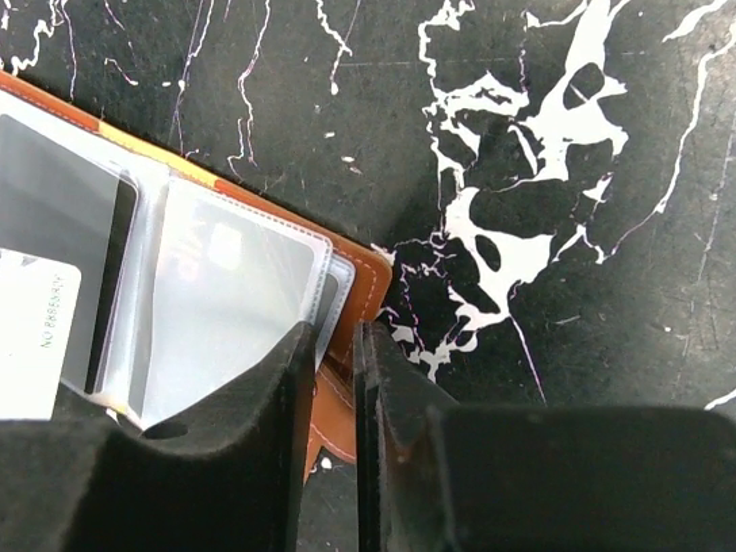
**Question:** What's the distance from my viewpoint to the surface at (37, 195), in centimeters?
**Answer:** ~17 cm

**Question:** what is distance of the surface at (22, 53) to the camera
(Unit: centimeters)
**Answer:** ~17 cm

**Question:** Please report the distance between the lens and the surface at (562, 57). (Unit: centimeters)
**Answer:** ~11 cm

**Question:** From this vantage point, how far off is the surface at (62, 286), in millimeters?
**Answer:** ~146 mm

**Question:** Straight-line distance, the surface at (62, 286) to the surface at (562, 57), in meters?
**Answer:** ~0.14 m

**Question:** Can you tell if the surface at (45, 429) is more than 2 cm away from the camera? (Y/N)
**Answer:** Y

